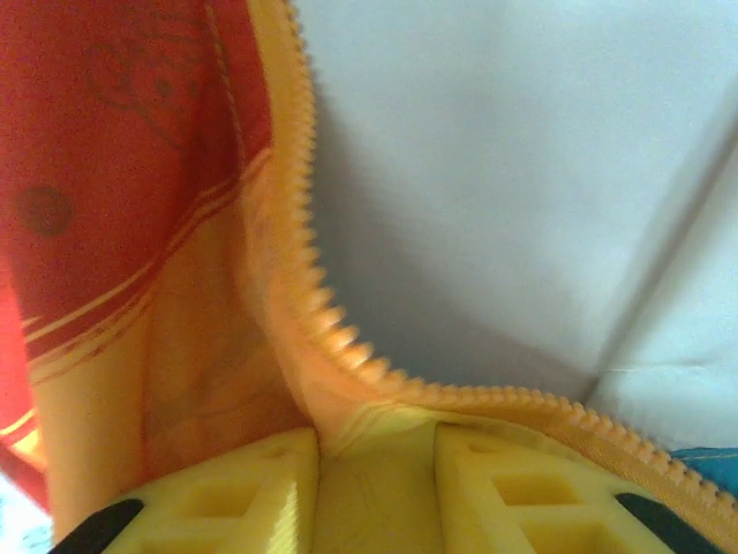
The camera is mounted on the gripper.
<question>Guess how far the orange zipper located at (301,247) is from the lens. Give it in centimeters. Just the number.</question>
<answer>8.3</answer>
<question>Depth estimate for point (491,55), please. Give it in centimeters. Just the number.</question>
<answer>8.6</answer>
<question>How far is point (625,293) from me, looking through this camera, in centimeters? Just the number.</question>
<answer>8.9</answer>
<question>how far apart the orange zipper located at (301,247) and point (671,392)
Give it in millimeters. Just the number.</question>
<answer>80</answer>
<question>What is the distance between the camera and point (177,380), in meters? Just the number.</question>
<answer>0.091</answer>
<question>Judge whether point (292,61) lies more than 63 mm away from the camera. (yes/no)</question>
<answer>Yes.</answer>
